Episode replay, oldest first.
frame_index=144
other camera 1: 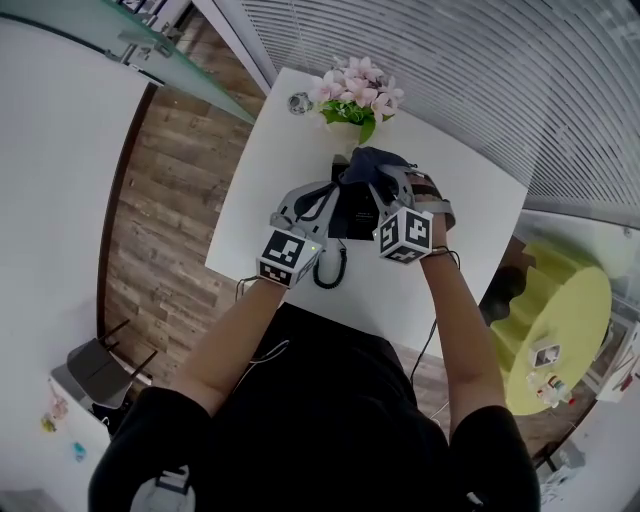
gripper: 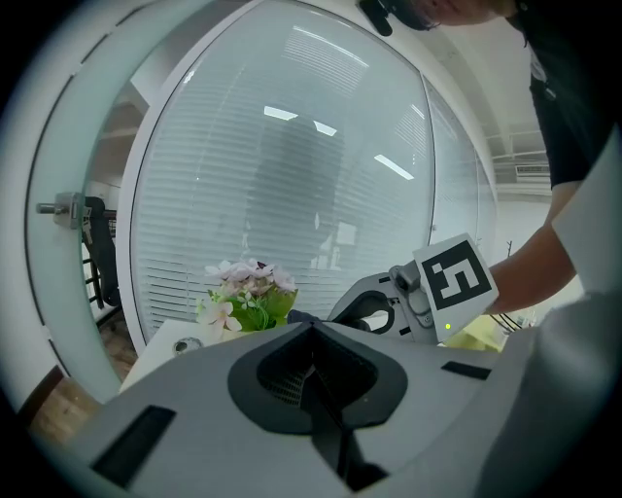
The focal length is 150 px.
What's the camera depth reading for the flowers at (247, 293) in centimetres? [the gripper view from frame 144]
It's about 22.4 centimeters away.
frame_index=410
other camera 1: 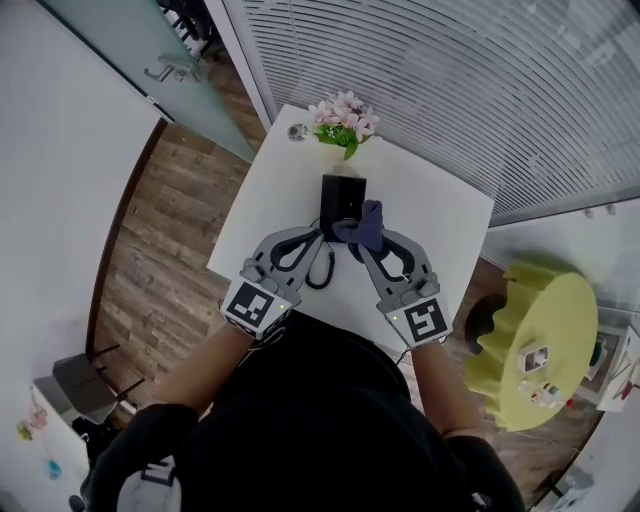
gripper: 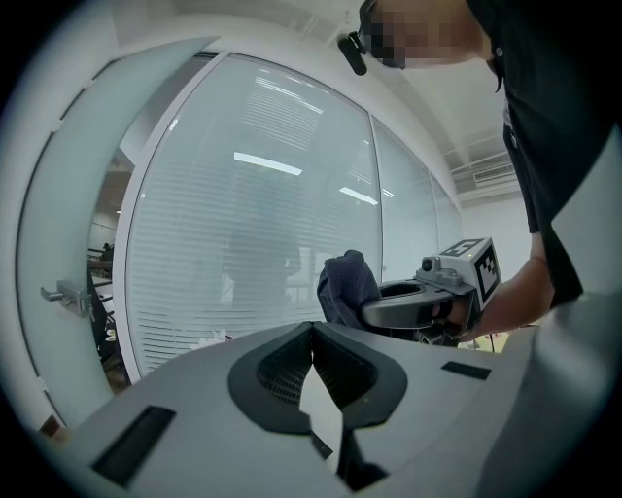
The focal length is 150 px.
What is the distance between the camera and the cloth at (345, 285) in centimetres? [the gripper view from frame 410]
14.4 centimeters from the camera.
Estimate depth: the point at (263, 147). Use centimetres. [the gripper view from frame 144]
Roughly 31.6 centimeters.
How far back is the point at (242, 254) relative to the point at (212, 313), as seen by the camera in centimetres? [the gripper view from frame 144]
15.7 centimeters behind.
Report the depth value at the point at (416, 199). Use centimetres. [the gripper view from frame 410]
102.9 centimeters or so.
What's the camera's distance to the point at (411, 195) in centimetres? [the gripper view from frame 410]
It's about 99.0 centimeters away.
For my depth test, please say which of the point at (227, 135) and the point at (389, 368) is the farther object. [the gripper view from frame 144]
The point at (227, 135) sits farther back.
